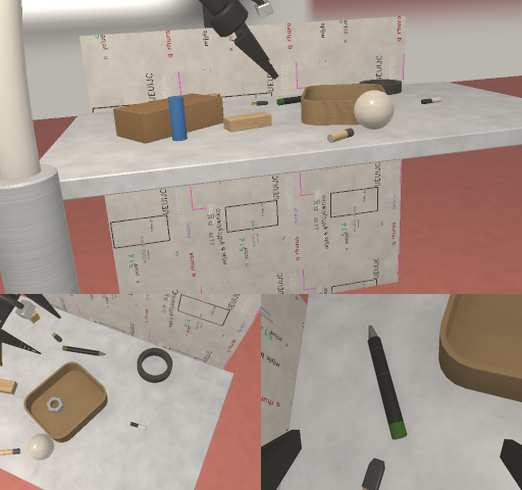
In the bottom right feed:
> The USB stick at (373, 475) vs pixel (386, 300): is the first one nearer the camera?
yes
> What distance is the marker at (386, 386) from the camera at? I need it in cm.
20.1 cm
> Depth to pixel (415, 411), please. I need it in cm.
20.3 cm
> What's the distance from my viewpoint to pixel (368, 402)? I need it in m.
0.216 m
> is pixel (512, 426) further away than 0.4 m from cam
no
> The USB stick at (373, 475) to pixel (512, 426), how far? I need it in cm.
13.1 cm
